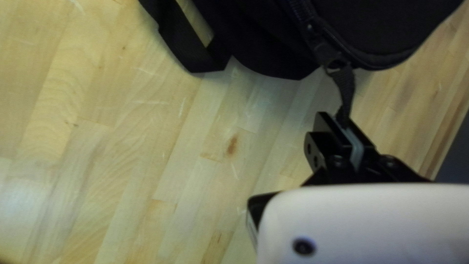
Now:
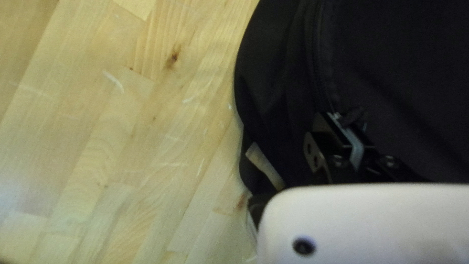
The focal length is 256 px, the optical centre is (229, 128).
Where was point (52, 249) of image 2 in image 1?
[22, 195]
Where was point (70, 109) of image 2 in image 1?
[23, 32]
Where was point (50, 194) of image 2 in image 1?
[12, 133]
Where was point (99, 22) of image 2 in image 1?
out of view
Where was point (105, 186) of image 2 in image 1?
[75, 125]
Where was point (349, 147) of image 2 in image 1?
on the gripper
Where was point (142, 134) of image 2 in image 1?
[112, 65]
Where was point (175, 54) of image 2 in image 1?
out of view
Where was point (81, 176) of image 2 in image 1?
[46, 112]
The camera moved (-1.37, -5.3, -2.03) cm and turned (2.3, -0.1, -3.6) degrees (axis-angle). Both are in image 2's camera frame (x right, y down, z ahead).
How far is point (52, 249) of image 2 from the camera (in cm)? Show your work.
In image 1: (22, 195)
Lens distortion: small
Corrected for the turn = (22, 195) rotated by (-2.3, 0.1, 3.6) degrees = (16, 193)
Disparity in y = 193 − 249 = -56 px
Pixels from centre = 193 − 128 = 65 px
Depth = (focal length × move down − pixels from centre × move ahead) ÷ disparity = (256 × (-5.3) − 65 × (-2.03)) ÷ (-56) = (-1356.8 − (-131.95)) ÷ (-56) = -1224.85 ÷ (-56) = 21.9 cm
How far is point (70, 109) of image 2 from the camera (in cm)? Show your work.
In image 1: (23, 32)
Lens distortion: small
Corrected for the turn = (23, 32) rotated by (-2.3, 0.1, 3.6) degrees = (33, 31)
Disparity in y = 31 − 109 = -78 px
Pixels from centre = 31 − 128 = -97 px
Depth = (focal length × move down − pixels from centre × move ahead) ÷ disparity = (256 × (-5.3) − (-97) × (-2.03)) ÷ (-78) = (-1356.8 − 196.91) ÷ (-78) = -1553.71 ÷ (-78) = 19.9 cm
